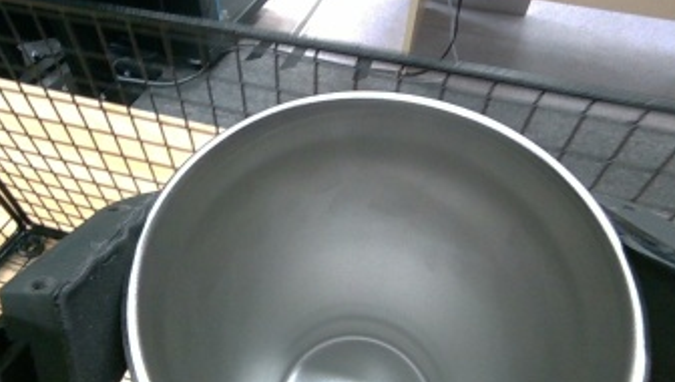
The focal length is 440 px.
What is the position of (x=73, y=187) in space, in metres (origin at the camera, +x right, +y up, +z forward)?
(-0.186, 0.002, 0.301)

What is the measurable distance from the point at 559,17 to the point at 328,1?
102.3 cm

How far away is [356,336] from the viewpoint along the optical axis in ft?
0.386

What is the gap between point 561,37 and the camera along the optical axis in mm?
1815

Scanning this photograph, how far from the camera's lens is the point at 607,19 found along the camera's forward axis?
6.346 feet

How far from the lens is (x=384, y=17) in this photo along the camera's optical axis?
1.784 meters

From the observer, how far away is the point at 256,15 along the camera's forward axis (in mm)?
1725

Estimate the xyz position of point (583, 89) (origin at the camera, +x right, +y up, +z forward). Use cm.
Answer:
(6.7, 2.8, 11.9)

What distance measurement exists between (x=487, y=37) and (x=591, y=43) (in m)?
0.428

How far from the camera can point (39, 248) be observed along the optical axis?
263mm

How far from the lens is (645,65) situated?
1.707 meters

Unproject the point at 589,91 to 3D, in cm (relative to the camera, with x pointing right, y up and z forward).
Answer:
(6.8, 2.7, 11.9)

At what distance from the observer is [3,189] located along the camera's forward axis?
244mm

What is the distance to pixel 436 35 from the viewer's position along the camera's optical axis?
1755 millimetres
